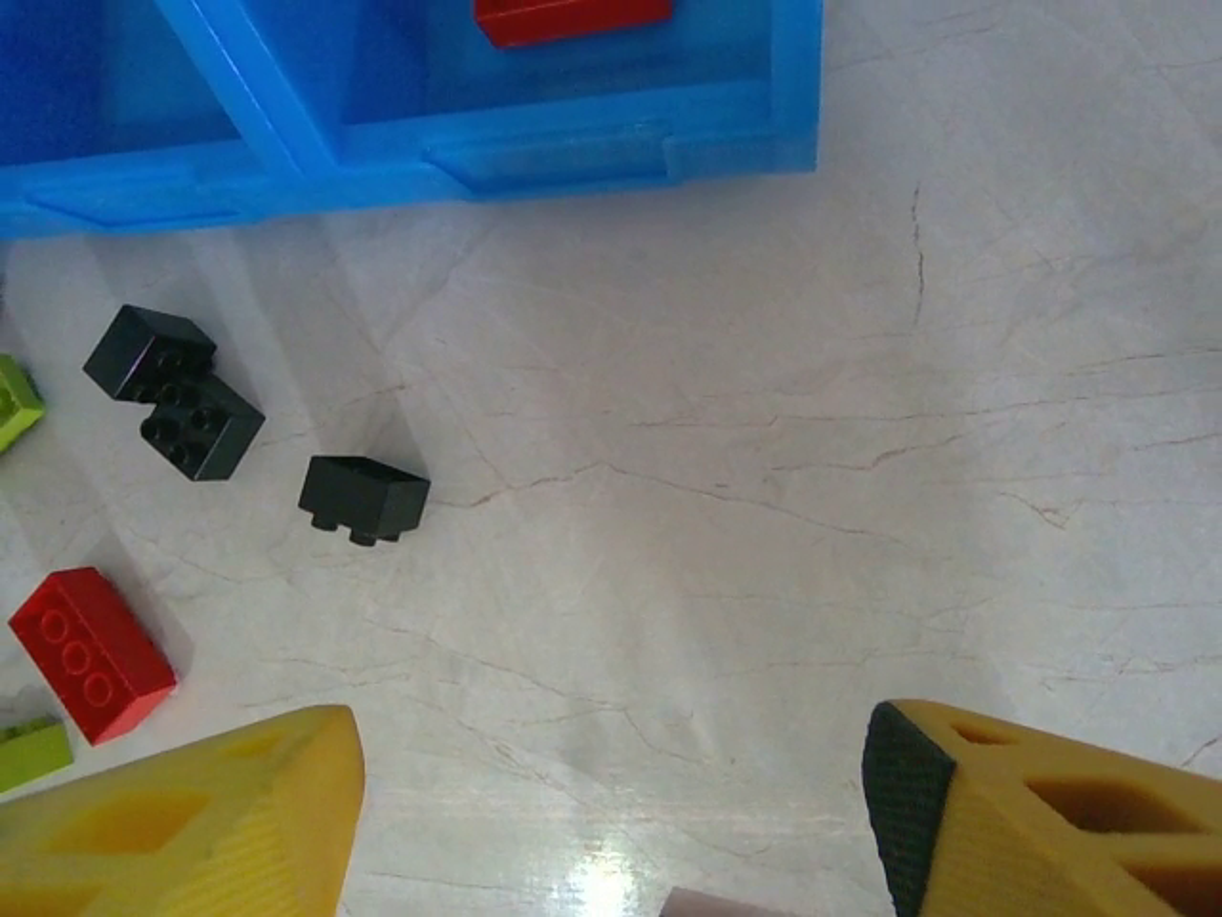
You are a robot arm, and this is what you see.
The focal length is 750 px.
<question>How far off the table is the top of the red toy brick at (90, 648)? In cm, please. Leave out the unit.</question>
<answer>2.4</answer>
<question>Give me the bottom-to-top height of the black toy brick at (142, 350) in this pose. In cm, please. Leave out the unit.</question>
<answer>3.2</answer>
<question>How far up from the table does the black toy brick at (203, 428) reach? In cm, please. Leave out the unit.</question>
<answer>2.3</answer>
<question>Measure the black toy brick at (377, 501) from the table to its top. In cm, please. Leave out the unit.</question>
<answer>3.2</answer>
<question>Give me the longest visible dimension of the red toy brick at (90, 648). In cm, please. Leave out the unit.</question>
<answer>6.7</answer>
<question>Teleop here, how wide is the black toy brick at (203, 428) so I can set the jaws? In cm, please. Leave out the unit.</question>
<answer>3.8</answer>
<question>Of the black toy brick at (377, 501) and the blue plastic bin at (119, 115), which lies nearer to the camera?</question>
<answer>black toy brick</answer>
